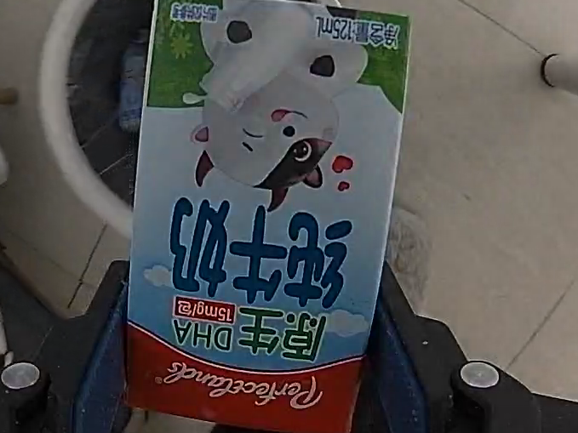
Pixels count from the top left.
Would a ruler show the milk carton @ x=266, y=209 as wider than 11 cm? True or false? False
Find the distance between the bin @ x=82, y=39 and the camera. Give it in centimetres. 41.1
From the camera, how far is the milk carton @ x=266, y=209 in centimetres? 9.7
